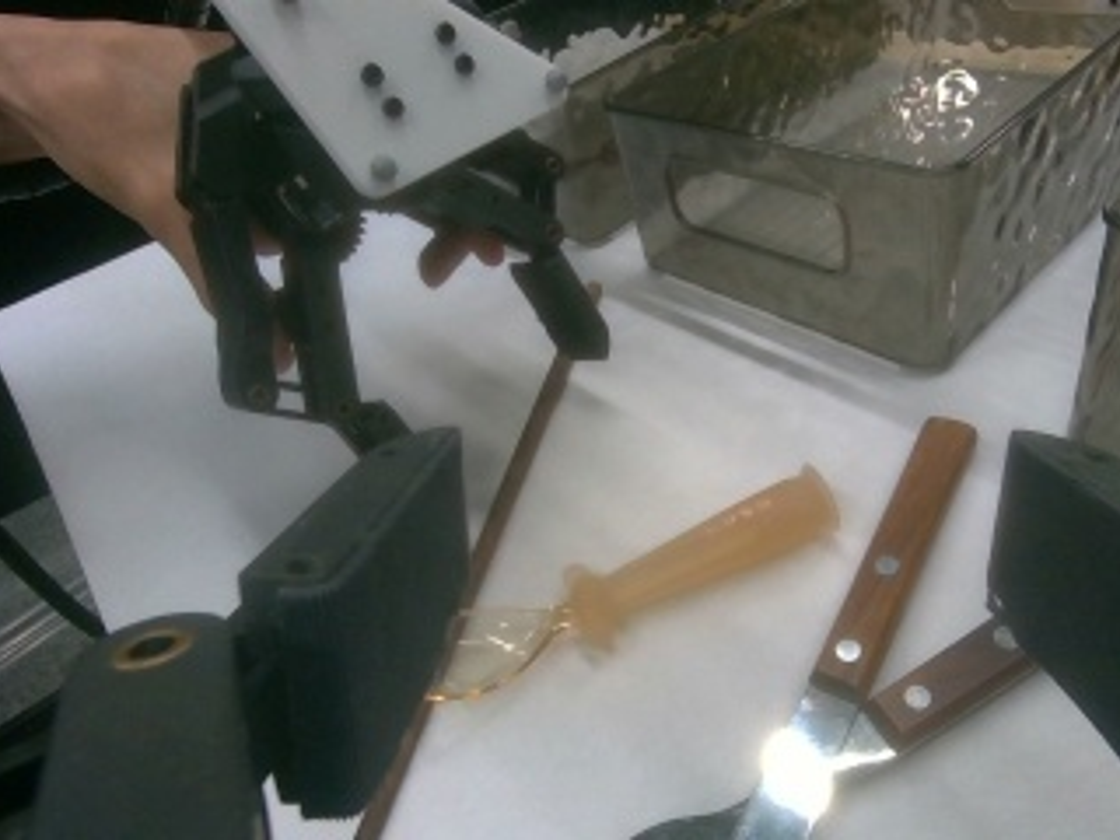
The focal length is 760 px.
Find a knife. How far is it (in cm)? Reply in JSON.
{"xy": [985, 663], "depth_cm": 17.6}
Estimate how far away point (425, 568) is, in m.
0.082
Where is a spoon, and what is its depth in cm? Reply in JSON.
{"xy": [782, 516], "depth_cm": 21.9}
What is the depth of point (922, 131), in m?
0.396
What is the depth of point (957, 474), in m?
0.220
